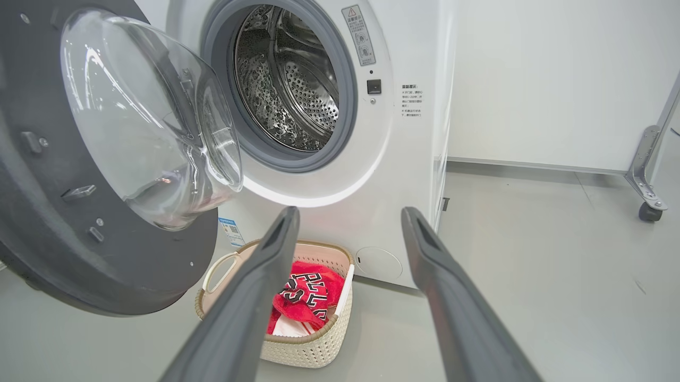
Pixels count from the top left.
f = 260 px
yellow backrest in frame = NO.
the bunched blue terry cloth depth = Not in the image.
depth reading for the spot at (329,169) = 0.541 m.
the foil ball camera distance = Can't see any foil ball.
sensor-to-basket distance = 0.468 m.
the spot at (249,112) camera depth = 0.572 m.
